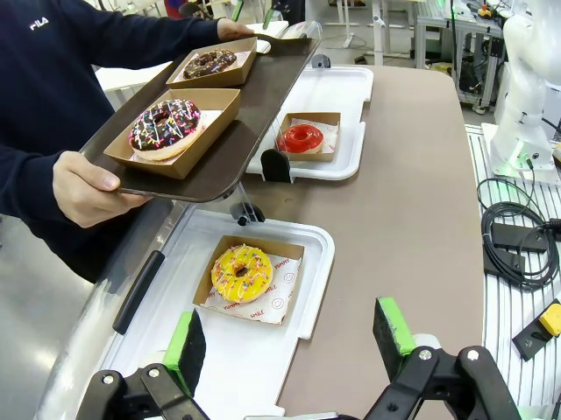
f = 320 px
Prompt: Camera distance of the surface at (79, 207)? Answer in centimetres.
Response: 30.7 centimeters, roughly.

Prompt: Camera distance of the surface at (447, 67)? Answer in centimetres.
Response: 213.1 centimeters, roughly.

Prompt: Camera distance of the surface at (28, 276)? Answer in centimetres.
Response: 183.4 centimeters, roughly.

